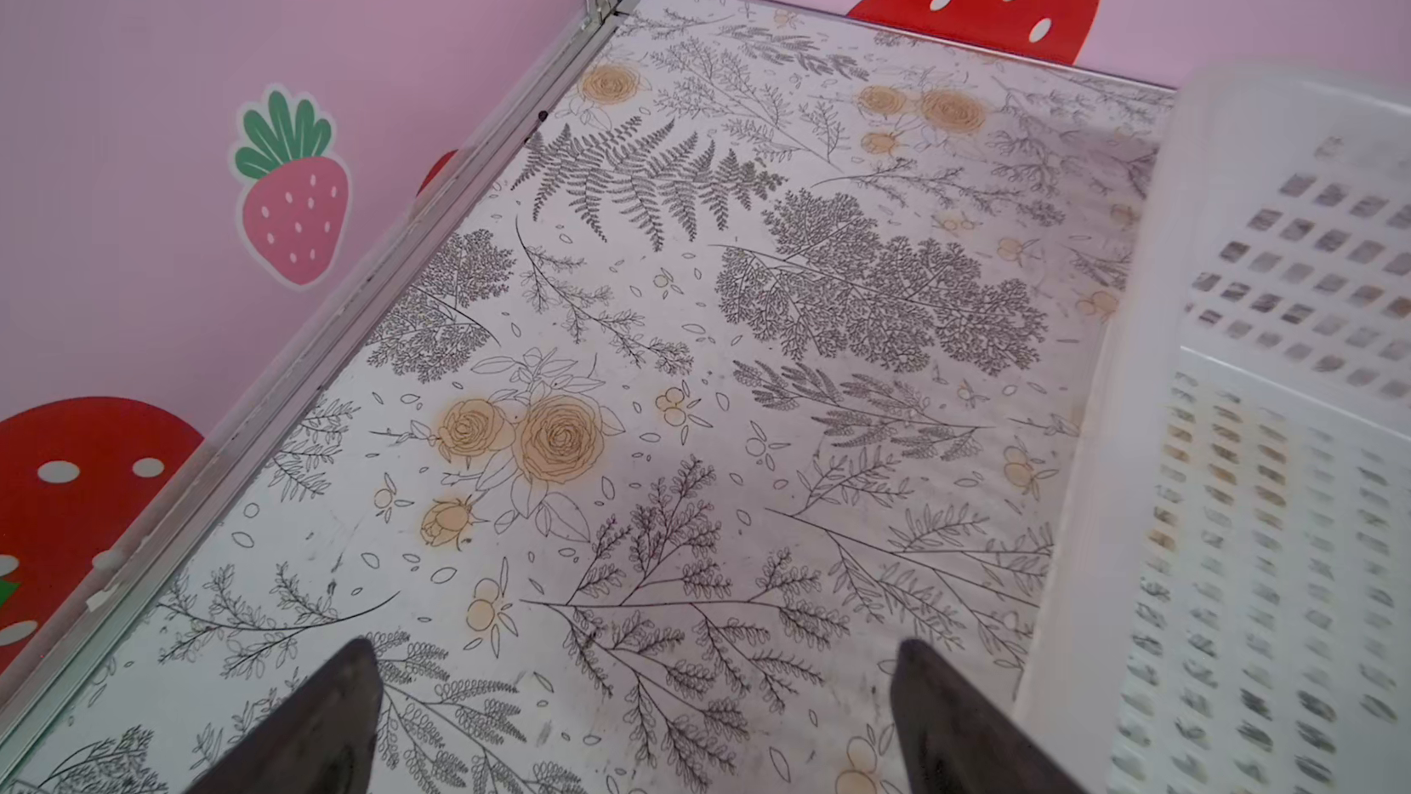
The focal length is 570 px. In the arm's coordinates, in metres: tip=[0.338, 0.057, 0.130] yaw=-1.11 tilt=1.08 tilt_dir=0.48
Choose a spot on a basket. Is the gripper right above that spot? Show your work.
Basket: at (1304, 252)
Spot straight below the gripper: (651, 726)
Offset right in the picture ≈ 0.251 m
Offset up in the picture ≈ 0.135 m
Picture right, in the arm's axes = (cos(yaw), sin(yaw)) = (cos(-1.11), sin(-1.11)) = (0.445, -0.896)
Picture up, in the arm's axes = (-sin(yaw), cos(yaw)) = (0.896, 0.445)
Move = offset right × picture right + offset up × picture up = 0.251 × (0.445, -0.896) + 0.135 × (0.896, 0.445) = (0.233, -0.165) m
New position = tip + move = (0.338, 0.057) + (0.233, -0.165) = (0.571, -0.108) m
Length of the move = √(0.233² + (-0.165)²) = 0.286 m
Lined up (within 0.02 m)? 0.286 ≥ 0.02, so no
